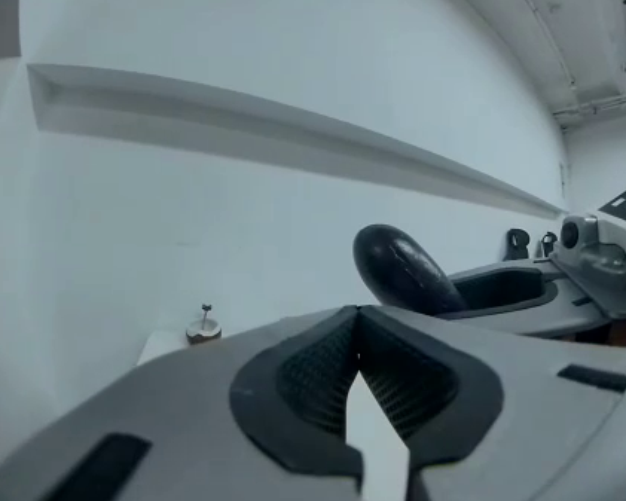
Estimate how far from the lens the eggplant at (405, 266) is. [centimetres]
Around 11 centimetres.
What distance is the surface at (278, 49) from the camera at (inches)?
Around 22 inches.
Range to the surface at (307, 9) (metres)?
Around 0.55 metres.
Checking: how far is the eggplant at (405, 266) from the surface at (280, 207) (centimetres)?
Around 70 centimetres.
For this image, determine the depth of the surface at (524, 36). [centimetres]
Around 98 centimetres.
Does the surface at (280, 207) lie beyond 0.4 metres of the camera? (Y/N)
Y.
